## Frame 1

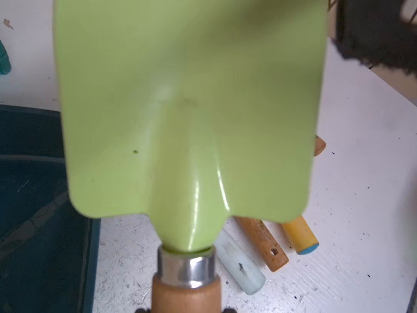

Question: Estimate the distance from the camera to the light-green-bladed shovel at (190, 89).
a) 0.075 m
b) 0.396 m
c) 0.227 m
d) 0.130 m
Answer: a

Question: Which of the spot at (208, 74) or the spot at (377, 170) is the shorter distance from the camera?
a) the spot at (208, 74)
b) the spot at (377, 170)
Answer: a

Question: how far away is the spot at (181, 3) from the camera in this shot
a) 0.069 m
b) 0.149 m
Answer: a

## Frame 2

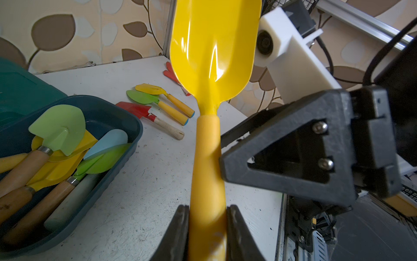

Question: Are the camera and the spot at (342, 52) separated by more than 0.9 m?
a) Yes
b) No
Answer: b

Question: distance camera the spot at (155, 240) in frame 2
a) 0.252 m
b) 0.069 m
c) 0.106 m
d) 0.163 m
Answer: a

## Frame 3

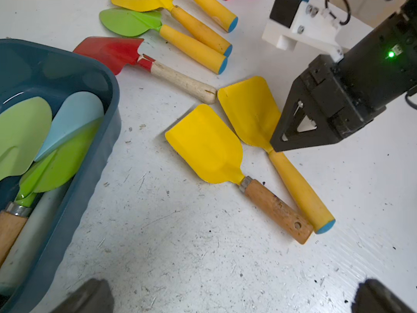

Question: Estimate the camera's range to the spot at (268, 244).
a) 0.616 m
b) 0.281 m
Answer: b

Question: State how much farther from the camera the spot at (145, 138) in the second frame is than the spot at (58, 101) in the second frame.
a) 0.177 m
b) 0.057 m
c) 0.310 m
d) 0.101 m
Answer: d

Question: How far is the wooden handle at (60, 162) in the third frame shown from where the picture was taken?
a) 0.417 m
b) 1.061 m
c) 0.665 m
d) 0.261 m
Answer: d

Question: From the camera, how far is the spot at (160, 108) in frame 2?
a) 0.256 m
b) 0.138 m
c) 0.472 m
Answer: c

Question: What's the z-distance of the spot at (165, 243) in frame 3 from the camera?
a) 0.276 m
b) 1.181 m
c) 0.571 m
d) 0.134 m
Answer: a

